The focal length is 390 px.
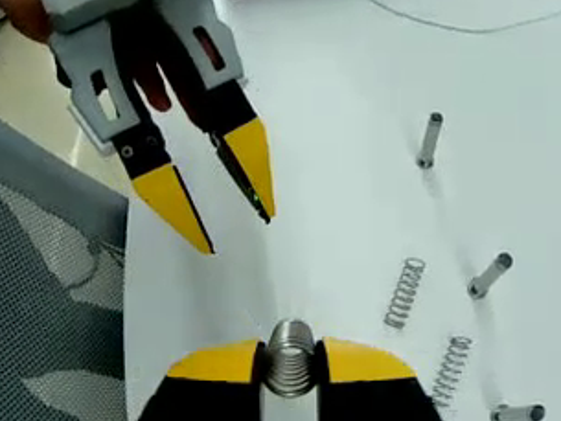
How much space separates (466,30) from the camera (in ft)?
1.35

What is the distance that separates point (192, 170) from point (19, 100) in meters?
2.00

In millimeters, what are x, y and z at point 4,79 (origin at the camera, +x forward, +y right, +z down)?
(1866, -1738, -744)

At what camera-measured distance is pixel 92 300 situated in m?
0.31

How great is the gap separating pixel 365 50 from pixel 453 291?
28.8 cm

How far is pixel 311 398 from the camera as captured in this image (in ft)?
0.81

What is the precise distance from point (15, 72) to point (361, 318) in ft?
8.26

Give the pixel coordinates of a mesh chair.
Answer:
(19,313)

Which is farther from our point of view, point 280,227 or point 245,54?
point 245,54

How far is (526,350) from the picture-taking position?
23.4cm

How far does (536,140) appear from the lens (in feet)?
1.05

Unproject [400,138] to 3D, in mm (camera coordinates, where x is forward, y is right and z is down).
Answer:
(343, 111, -65)

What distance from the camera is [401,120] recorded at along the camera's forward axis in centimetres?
35.4

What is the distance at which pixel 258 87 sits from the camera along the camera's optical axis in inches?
15.87

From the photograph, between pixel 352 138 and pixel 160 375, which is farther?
pixel 352 138

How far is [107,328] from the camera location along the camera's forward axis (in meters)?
0.32

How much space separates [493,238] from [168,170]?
255mm

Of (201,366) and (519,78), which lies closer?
(201,366)
